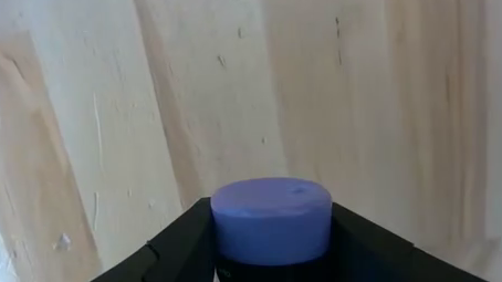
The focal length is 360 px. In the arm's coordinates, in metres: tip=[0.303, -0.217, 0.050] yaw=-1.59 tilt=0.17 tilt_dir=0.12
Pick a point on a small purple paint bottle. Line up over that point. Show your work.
Small purple paint bottle: at (271, 210)
Going straight down, the gripper lands at: (269, 215)
Error right in the picture ≈ -0.001 m
Error up in the picture ≈ 0.010 m
Picture right, in the arm's axes = (cos(yaw), sin(yaw)) = (cos(-1.59), sin(-1.59)) = (-0.019, -1.000)
Picture up, in the arm's axes = (-sin(yaw), cos(yaw)) = (1.000, -0.019)
Move = error right × picture right + error up × picture up = -0.001 × (-0.019, -1.000) + 0.010 × (1.000, -0.019) = (0.010, 0.001) m
New position = tip + move = (0.303, -0.217) + (0.010, 0.001) = (0.313, -0.216) m
Distance to move = √(0.010² + 0.001²) = 0.010 m
Lined up before the move (within 0.02 m)? 0.010 < 0.02, so yes
